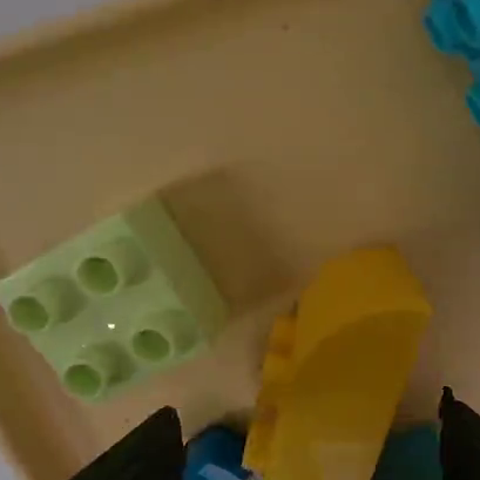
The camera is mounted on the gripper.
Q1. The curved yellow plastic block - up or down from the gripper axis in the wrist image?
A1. Up.

